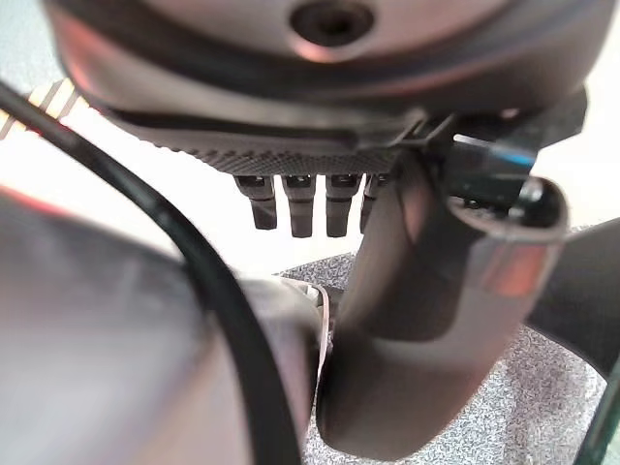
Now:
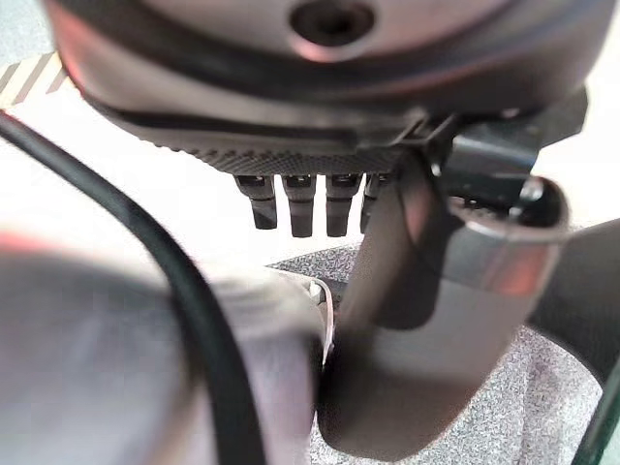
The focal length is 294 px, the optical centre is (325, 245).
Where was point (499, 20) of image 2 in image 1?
on the gripper
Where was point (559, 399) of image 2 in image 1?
[578, 406]
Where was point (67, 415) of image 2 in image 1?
out of view
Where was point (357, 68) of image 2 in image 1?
on the gripper
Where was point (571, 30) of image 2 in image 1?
on the gripper
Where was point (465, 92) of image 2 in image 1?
on the gripper
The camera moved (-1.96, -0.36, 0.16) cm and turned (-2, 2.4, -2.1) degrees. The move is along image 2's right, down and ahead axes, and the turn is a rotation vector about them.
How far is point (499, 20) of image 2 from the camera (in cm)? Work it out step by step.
Match in image 1: it moves with the camera, so can't triangulate
Depth ~ 4.5 cm
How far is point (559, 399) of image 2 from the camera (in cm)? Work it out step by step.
Match in image 1: (578, 406)
Lens distortion: small
Corrected for the turn = (578, 406) rotated by (2, -2.4, 2.1) degrees = (548, 396)
Disparity in x = 548 - 559 = -11 px
Pixels from centre = 548 - 325 = 223 px
Depth = (focal length * move right - pixels from centre * move ahead) / disparity = (294 * (-1.96) - 223 * 0.16) / (-11) = (-576.24 - 35.68) / (-11) = -611.92 / (-11) = 55.6 cm
